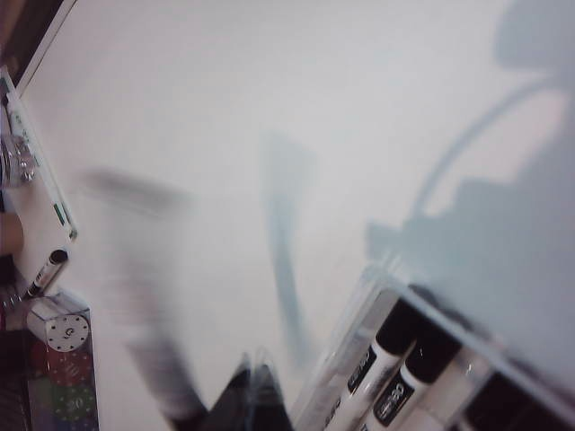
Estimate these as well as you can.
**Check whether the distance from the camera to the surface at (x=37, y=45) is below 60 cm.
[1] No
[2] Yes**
2

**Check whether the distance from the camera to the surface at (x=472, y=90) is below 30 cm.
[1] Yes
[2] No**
1

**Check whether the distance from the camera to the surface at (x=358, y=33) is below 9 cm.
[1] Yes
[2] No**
2

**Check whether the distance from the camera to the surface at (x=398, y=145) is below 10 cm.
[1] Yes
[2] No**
2

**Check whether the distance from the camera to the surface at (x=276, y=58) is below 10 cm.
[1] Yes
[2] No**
2

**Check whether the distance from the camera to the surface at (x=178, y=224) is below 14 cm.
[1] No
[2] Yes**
1

